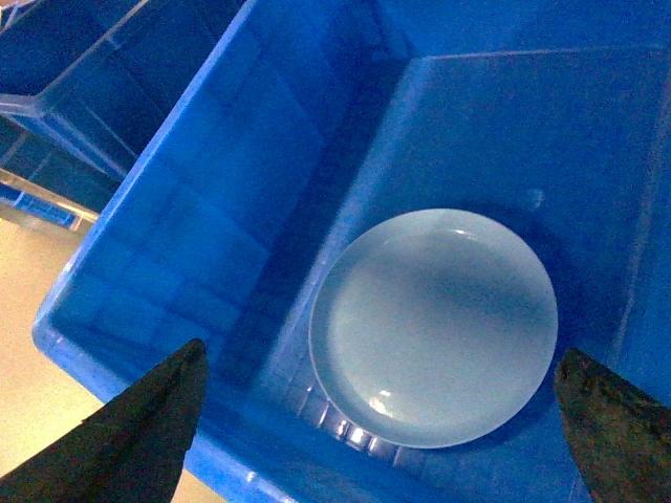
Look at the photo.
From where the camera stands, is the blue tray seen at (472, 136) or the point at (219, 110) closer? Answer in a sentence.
The nearer to the camera, of the blue tray seen at (472, 136) and the point at (219, 110), is the point at (219, 110).
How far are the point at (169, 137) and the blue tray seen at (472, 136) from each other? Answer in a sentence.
Taking depth into account, the point at (169, 137) and the blue tray seen at (472, 136) are 27.5 centimetres apart.
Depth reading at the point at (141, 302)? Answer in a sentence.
The depth at the point at (141, 302) is 31.4 centimetres.
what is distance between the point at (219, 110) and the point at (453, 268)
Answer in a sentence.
The Euclidean distance from the point at (219, 110) to the point at (453, 268) measures 23.2 centimetres.
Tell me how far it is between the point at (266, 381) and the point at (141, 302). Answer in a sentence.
In the real scene, the point at (266, 381) and the point at (141, 302) are separated by 12.5 centimetres, point to point.
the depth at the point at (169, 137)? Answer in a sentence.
The range from the camera to the point at (169, 137) is 31.1 centimetres.
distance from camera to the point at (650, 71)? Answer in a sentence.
Looking through the camera, the point at (650, 71) is about 35.6 centimetres away.
